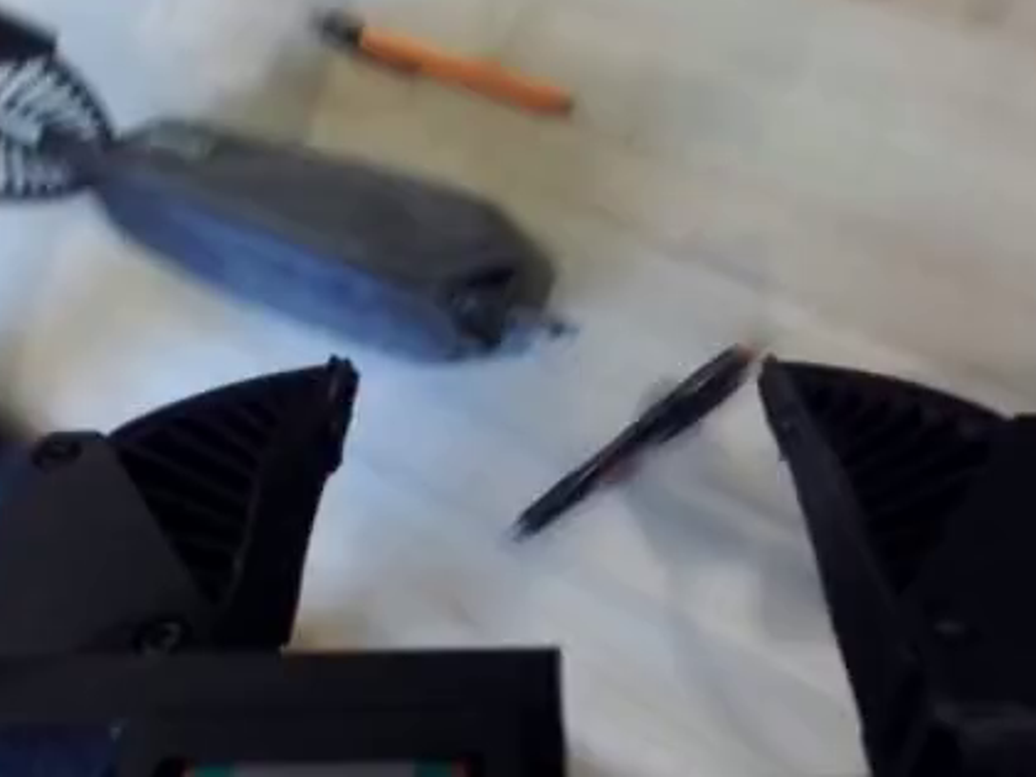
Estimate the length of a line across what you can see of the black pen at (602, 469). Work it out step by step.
Actual span ≈ 13.5 cm
Edges: (517, 536), (753, 353)
Span in the image = √((753 − 517)² + (536 − 353)²) = 299 px
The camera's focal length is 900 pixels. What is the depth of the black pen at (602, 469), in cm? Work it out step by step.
Depth = focal length × actual span ÷ span in the image = 900 × 13.5 ÷ 299 = 40.6 cm
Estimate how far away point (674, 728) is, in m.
0.394
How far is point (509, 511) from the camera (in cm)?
42.3
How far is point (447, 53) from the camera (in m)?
0.448
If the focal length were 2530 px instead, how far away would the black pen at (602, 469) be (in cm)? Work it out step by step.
Depth = focal length × actual span ÷ span in the image = 2530 × 13.5 ÷ 299 = 114.2 cm
